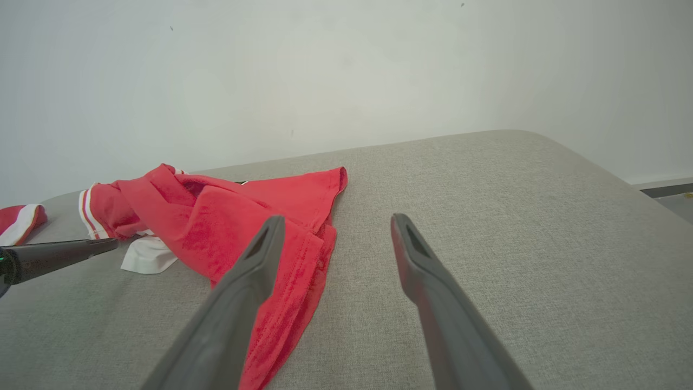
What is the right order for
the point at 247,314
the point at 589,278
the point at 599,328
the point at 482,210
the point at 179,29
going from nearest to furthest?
1. the point at 247,314
2. the point at 599,328
3. the point at 589,278
4. the point at 482,210
5. the point at 179,29

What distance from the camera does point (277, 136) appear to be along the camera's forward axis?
638 millimetres

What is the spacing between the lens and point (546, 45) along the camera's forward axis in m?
0.538

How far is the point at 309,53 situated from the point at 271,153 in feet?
0.790

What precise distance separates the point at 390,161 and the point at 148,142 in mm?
611

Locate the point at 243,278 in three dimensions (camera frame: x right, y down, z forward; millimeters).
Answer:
(-31, 19, 78)

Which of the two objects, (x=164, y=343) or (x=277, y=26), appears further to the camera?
(x=277, y=26)

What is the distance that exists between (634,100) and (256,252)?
92.0 centimetres

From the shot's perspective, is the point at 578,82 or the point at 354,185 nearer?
the point at 354,185

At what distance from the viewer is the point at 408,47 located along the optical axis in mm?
541

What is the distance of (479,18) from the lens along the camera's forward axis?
0.513m

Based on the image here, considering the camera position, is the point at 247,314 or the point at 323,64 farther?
the point at 323,64

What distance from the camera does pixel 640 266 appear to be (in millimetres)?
213

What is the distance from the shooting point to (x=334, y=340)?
0.199 metres

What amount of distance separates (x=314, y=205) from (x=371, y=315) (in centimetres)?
14.0

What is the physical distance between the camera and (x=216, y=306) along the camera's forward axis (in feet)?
0.223

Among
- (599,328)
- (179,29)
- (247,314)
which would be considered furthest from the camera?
(179,29)

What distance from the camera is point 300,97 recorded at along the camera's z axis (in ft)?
1.935

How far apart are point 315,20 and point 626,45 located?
668mm

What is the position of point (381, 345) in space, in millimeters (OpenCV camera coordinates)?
(24, 96, 192)

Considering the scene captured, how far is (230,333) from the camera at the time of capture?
0.210 feet

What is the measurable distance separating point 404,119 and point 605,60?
454 mm

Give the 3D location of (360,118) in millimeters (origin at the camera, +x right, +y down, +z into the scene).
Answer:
(30, -224, 616)
